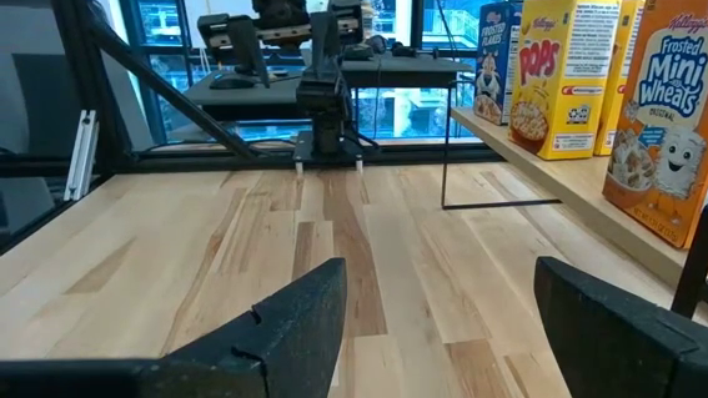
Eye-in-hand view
(1) From the fingertips, how far forward (along the gripper axis) is the yellow box at (570,16)?
Solution: 21.5 centimeters
(2) From the fingertips, how far forward (along the gripper axis) is the blue box at (501,15)?
Solution: 37.9 centimeters
(3) Gripper needs to face the yellow box at (570,16). What's the shift across and up/down?
Solution: Right by 10.3 centimeters; up by 7.9 centimeters
(4) Could you tell me the side and height adjustment to line the gripper up with the blue box at (501,15)?
Solution: Right by 9.0 centimeters; up by 9.2 centimeters
